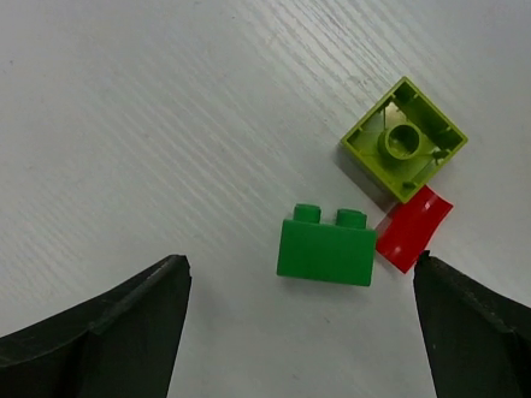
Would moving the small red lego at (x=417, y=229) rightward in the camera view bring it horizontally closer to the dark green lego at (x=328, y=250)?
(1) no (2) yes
(1) no
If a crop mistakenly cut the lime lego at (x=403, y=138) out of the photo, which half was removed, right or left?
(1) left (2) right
(2) right
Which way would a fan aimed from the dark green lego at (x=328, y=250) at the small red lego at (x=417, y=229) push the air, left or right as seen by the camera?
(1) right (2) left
(1) right
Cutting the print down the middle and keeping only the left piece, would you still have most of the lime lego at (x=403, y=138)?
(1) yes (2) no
(2) no
